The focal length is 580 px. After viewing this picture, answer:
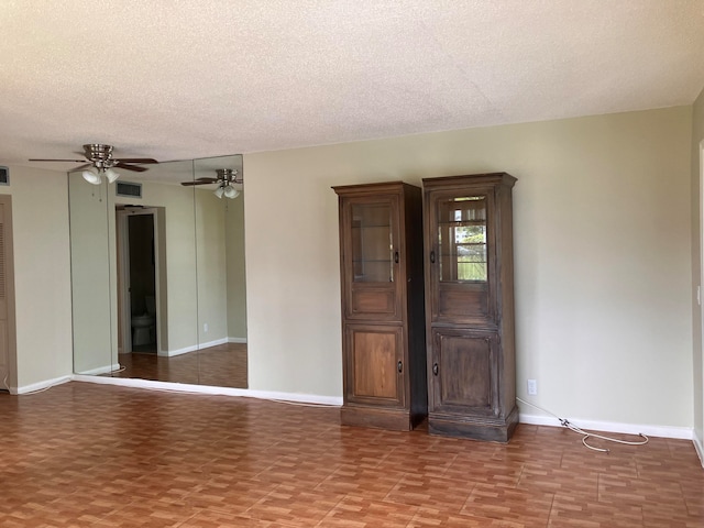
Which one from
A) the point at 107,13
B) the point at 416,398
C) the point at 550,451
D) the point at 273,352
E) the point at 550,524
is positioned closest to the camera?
the point at 107,13

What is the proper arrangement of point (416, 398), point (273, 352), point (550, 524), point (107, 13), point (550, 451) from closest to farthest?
point (107, 13)
point (550, 524)
point (550, 451)
point (416, 398)
point (273, 352)

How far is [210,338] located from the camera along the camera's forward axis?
236 inches

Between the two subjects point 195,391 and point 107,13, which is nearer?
point 107,13

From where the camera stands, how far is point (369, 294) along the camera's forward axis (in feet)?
14.9

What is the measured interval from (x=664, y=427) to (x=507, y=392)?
44.7 inches

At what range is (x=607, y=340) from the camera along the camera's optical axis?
429 centimetres

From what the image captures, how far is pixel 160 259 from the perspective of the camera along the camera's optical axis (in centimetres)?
643

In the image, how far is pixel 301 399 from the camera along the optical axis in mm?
5410

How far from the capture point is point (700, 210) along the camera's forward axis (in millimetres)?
3662

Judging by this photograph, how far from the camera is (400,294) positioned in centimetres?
445

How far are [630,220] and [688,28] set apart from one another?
1873mm

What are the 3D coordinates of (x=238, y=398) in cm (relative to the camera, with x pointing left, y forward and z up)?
(111, 562, -131)

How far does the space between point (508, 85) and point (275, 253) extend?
9.25ft

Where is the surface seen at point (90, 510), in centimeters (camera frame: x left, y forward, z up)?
(144, 320, -136)

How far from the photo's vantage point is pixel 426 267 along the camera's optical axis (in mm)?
4312

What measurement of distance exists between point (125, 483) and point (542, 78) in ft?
11.4

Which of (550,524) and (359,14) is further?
(550,524)

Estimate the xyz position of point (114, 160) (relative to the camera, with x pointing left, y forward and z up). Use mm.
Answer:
(2212, 5398, 970)

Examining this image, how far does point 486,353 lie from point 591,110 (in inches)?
74.4

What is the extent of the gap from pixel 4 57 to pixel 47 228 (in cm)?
400

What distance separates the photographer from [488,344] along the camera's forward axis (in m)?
4.16

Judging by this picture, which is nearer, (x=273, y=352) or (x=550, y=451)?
(x=550, y=451)
